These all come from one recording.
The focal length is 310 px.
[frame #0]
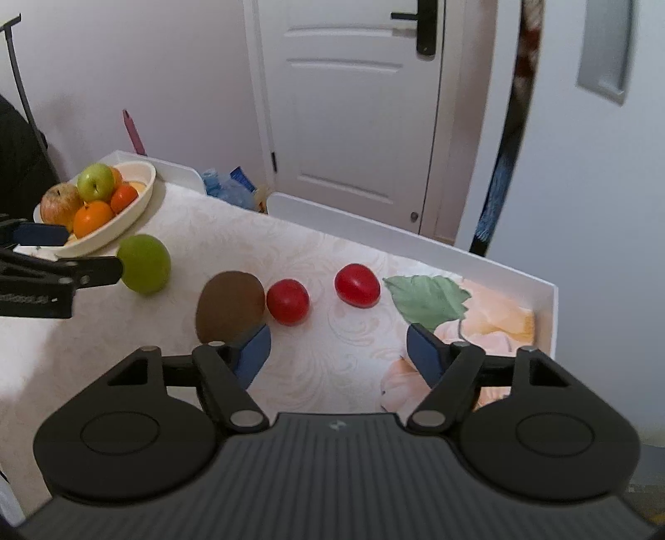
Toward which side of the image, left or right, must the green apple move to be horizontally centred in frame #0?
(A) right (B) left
A
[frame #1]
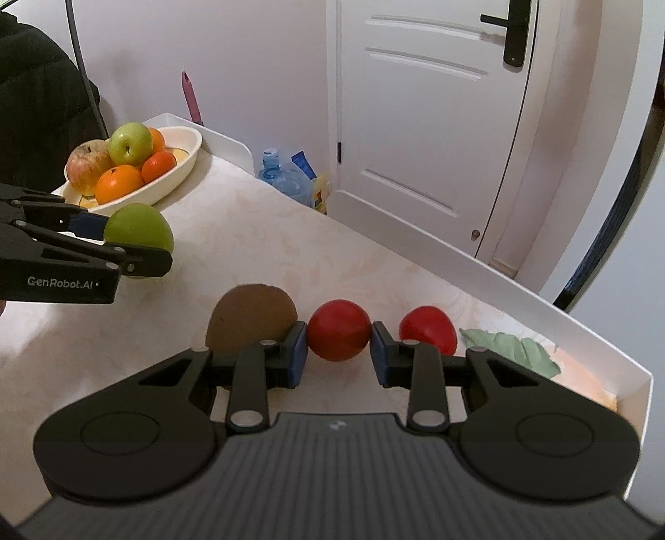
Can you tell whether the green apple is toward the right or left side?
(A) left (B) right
A
